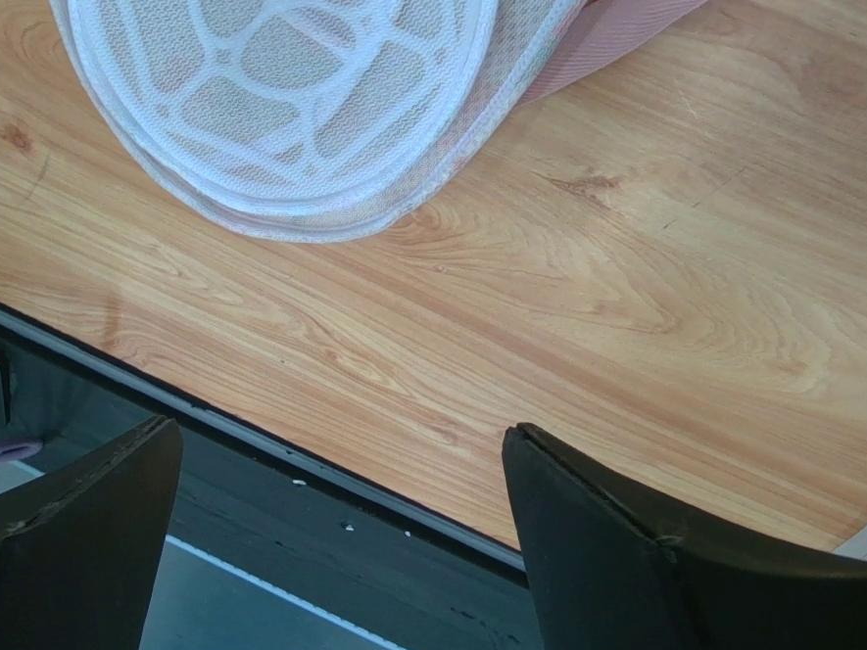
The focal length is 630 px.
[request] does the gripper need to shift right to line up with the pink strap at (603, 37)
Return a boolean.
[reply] True
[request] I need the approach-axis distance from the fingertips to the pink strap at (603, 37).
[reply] 12.7 centimeters.
